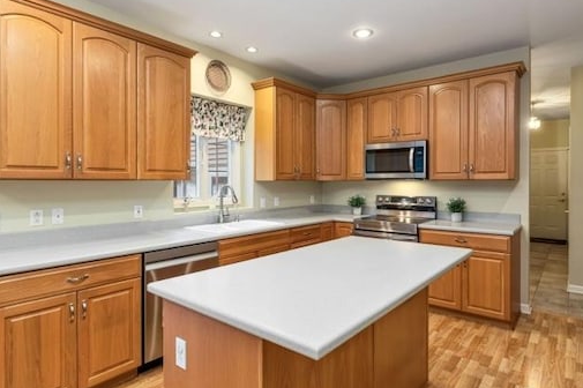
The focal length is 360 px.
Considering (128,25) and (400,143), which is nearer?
(128,25)

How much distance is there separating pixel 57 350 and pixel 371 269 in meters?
1.78

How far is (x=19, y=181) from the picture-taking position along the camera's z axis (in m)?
2.39

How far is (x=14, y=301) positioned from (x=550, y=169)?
27.4 ft

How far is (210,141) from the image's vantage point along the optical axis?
3.78m

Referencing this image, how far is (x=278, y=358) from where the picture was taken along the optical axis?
1.25 metres

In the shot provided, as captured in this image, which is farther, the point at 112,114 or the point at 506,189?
the point at 506,189

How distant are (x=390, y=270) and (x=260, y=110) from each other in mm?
2763

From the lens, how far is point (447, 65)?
12.5 feet

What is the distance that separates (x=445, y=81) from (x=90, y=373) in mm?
3772

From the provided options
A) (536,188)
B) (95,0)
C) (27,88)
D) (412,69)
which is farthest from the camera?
(536,188)

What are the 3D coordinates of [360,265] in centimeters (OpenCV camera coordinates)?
(36, 36, 183)

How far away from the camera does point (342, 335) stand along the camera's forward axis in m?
1.05

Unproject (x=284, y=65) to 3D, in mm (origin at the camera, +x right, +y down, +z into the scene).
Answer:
(-71, -1495, 4056)

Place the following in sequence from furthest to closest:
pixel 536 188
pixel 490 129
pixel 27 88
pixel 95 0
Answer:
pixel 536 188, pixel 490 129, pixel 95 0, pixel 27 88

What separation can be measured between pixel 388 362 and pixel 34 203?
2416 mm

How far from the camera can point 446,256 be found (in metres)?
1.97

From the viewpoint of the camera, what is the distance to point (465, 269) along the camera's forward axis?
3240 millimetres

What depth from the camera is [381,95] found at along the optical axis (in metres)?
4.04

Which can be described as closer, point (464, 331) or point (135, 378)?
point (135, 378)

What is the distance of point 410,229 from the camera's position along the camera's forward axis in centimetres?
351

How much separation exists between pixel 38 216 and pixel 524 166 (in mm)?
4098

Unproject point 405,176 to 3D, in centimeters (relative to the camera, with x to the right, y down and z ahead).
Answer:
(126, -20, 382)
